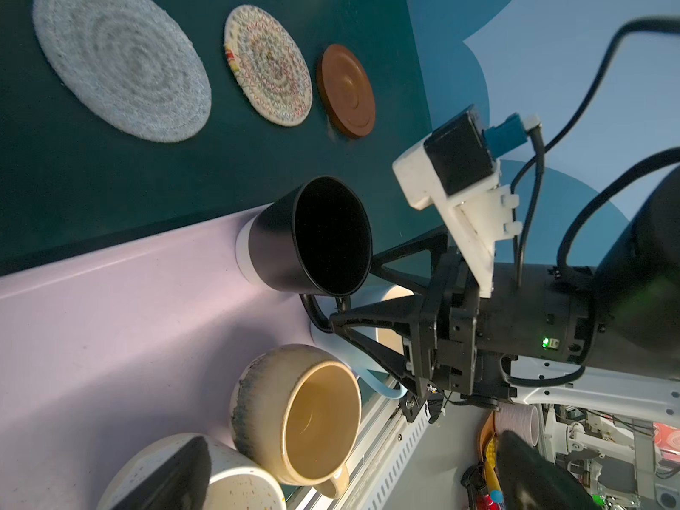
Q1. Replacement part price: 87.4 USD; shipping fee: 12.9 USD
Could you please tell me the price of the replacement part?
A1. 87.4 USD

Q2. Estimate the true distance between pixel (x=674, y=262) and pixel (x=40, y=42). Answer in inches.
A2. 13.7

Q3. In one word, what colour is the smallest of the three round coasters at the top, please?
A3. Brown

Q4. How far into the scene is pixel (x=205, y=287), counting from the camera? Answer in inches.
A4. 9.7

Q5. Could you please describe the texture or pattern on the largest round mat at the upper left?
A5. It has a coiled, woven texture that forms rings around its centre.

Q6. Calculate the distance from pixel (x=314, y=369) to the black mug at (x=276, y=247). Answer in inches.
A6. 3.6

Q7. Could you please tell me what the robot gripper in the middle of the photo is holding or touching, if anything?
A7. A black mug

